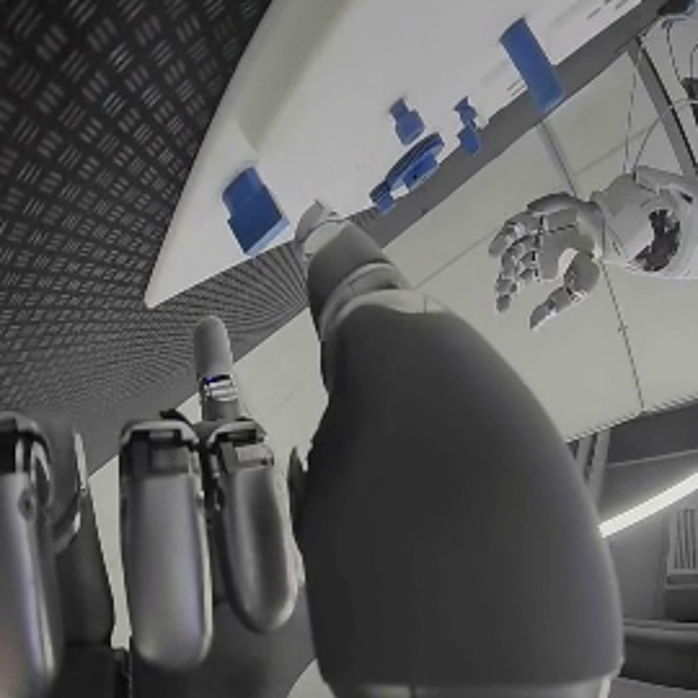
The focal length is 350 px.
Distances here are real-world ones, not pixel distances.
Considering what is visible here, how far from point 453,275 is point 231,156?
65.17 inches

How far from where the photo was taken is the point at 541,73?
0.13m

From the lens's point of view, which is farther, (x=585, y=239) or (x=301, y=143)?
(x=585, y=239)

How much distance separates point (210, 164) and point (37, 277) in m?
0.07

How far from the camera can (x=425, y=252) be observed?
1.68 metres

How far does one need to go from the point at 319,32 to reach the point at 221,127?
4.1 centimetres

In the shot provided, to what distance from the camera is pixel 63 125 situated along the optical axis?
0.06 metres

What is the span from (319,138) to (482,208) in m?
1.58

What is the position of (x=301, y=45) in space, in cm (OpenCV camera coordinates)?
(-1.1, -6.4, 7.9)

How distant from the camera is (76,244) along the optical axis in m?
0.09

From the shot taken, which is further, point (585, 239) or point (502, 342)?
point (502, 342)

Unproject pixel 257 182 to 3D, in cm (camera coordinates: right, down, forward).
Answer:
(-3.4, -5.2, 12.7)

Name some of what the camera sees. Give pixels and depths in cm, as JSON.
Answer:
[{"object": "peg", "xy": [254, 202], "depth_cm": 12.7}]

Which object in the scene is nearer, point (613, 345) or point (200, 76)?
point (200, 76)

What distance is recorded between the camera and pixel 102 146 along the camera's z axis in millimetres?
72

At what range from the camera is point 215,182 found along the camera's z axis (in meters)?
0.12

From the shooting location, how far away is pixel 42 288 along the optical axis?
3.67 inches

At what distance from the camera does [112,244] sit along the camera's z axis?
110mm
